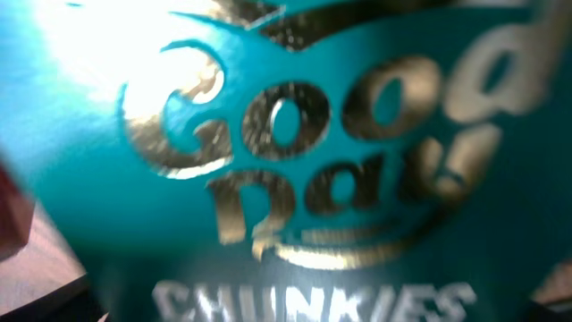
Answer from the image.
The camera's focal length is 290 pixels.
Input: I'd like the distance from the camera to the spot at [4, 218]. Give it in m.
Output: 0.064
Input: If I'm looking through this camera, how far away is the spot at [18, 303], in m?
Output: 0.129
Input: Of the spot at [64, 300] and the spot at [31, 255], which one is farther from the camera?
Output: spot at [31, 255]
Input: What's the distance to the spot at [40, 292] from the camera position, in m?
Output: 0.123
